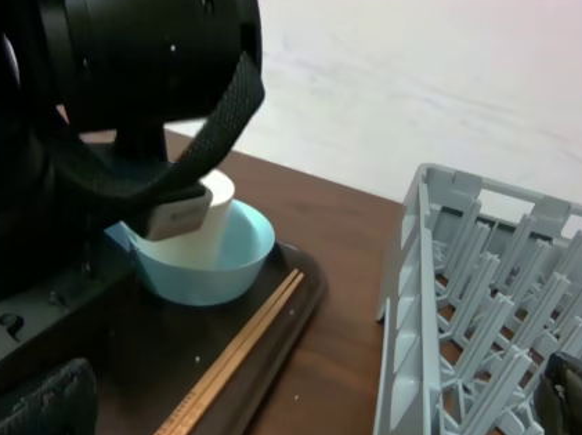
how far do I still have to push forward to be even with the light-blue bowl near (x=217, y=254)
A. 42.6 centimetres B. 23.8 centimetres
B
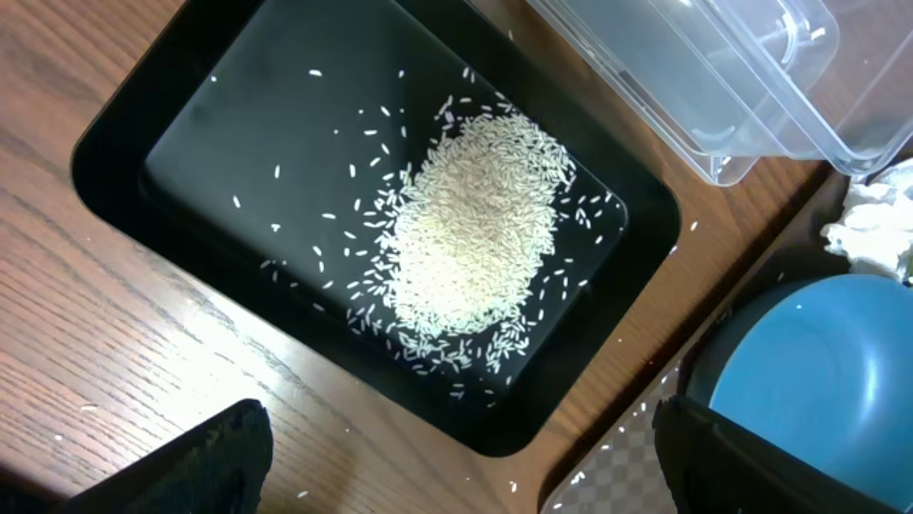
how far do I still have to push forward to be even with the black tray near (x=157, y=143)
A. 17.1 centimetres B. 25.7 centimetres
A
